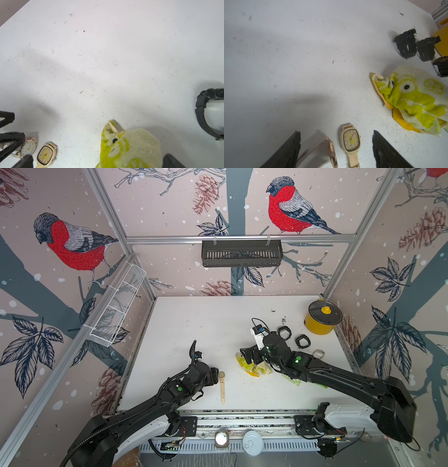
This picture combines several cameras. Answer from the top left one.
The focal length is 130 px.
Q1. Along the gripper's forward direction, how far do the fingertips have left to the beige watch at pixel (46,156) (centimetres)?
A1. Roughly 10.9 cm ahead of the tips.

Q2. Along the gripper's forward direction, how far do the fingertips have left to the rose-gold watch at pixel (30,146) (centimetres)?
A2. Roughly 12.2 cm ahead of the tips.

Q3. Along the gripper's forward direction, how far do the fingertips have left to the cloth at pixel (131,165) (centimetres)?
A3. Roughly 5.0 cm ahead of the tips.

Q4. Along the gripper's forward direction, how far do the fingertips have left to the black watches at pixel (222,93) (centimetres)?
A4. Roughly 12.6 cm ahead of the tips.

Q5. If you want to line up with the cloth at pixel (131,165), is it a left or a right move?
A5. Confirmed: right.

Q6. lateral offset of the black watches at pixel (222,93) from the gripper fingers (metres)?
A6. For the black watches at pixel (222,93): 0.199 m to the right.

